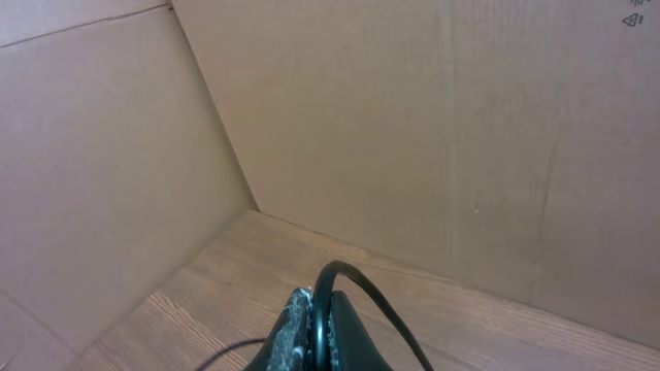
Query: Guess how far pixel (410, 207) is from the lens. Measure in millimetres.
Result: 683 millimetres.
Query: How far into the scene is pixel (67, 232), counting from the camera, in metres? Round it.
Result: 0.80 metres.
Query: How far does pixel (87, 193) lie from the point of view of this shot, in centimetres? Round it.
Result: 83 centimetres.
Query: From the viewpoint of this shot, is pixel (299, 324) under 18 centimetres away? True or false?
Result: True.
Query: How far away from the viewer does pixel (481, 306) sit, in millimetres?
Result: 671 millimetres.
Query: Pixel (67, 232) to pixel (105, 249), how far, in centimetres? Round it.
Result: 10 centimetres.
